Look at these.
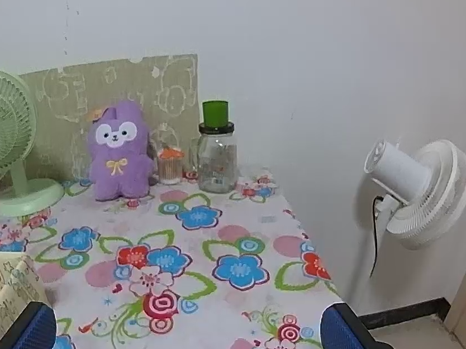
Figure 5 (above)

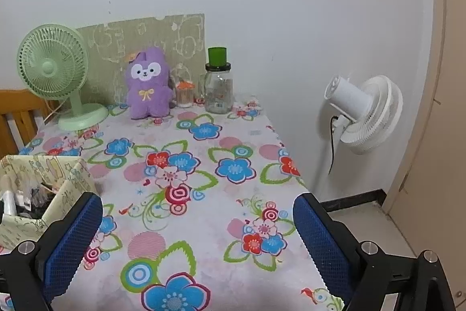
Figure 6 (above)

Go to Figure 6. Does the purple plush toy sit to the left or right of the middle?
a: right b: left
b
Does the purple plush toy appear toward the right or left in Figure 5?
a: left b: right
a
